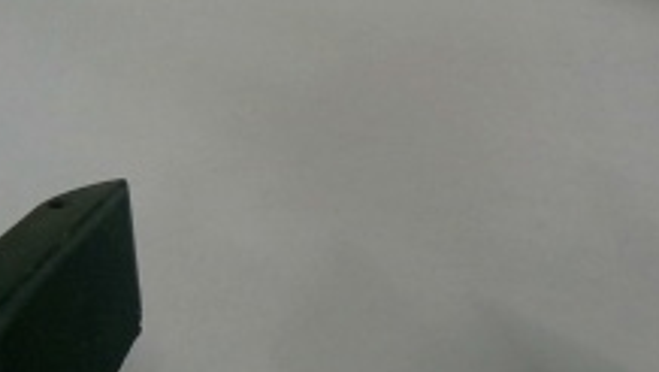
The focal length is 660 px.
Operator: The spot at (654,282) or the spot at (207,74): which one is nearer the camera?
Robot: The spot at (654,282).
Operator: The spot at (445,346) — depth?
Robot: About 5.2 in.
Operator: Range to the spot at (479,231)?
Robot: About 5.6 in.
